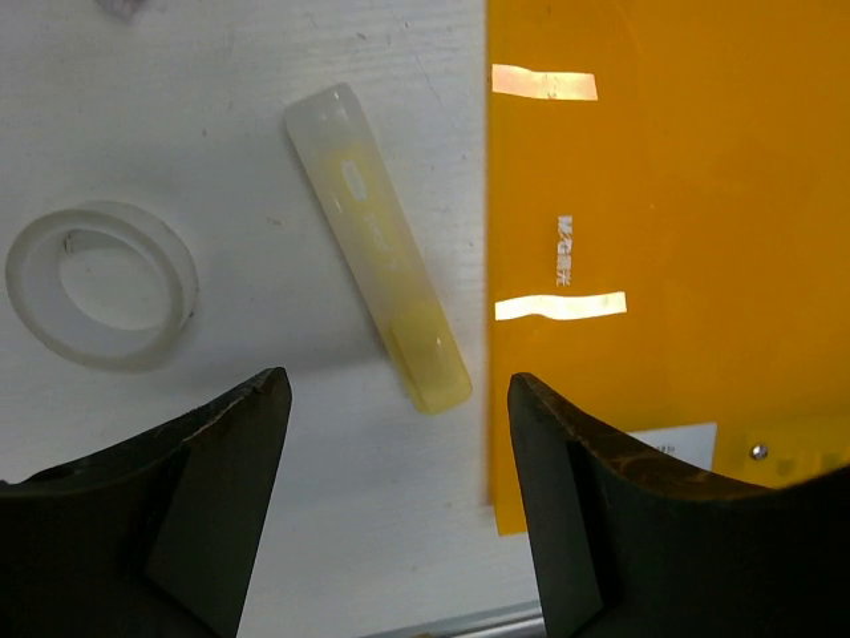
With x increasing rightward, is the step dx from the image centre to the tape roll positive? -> no
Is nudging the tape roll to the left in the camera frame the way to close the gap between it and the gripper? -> no
